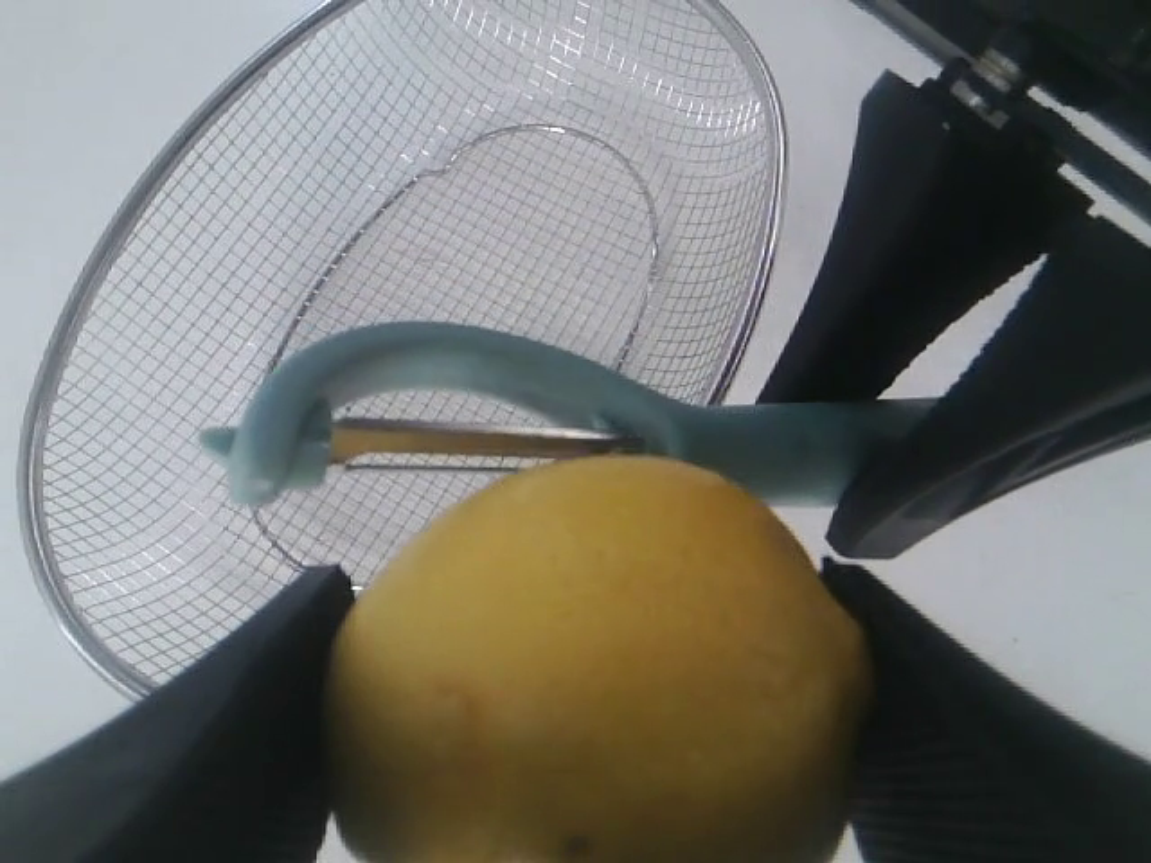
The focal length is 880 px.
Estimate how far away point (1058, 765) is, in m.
0.07
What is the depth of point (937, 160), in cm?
14.9
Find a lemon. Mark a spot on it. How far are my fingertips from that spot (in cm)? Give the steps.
Where the fingertips would meet: at (585, 627), depth: about 12.0 cm
Lemon: at (605, 666), depth: about 8.2 cm
Ahead = object depth - fingertip depth = 8.2 - 12.0 = -3.8 cm
Right of the fingertips: about 0.1 cm
Down from the fingertips: about -0.6 cm
Straight-line distance = sqrt(ahead^2 + right^2 + down^2) = sqrt((-3.8)^2 + 0.1^2 + (-0.6)^2) = 3.8 cm
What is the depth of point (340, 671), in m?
0.09
